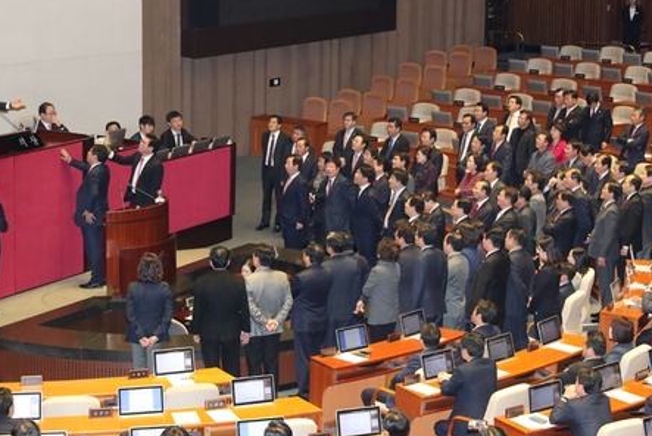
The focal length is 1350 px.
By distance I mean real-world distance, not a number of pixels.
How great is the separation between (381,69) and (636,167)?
352 inches

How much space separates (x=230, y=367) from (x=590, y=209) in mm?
4608

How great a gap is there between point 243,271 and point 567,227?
11.6 feet

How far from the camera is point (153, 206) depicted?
44.3 ft

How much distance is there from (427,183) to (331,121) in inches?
208

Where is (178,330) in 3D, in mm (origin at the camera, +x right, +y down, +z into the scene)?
(-1282, 981, 11874)

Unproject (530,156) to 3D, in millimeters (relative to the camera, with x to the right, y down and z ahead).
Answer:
(2461, -735, 16205)

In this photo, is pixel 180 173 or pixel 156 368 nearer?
pixel 156 368

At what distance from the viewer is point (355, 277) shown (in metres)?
11.5

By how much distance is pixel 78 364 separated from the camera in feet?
37.6

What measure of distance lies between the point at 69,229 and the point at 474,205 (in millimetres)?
4299

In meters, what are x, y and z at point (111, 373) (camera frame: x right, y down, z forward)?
(-1.80, 1.30, 11.42)

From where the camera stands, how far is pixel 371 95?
67.8 feet

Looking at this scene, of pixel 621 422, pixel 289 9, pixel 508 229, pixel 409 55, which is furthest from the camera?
pixel 409 55

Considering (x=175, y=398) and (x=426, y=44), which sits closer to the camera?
(x=175, y=398)

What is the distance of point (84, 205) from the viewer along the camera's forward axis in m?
13.8

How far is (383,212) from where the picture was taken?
563 inches

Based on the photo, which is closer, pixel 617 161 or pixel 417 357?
pixel 417 357

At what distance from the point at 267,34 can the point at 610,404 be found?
475 inches

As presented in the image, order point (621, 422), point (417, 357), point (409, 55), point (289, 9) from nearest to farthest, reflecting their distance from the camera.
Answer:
1. point (621, 422)
2. point (417, 357)
3. point (289, 9)
4. point (409, 55)

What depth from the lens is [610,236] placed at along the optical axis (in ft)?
43.4

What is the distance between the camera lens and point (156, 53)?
756 inches

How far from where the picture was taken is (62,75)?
1746 cm
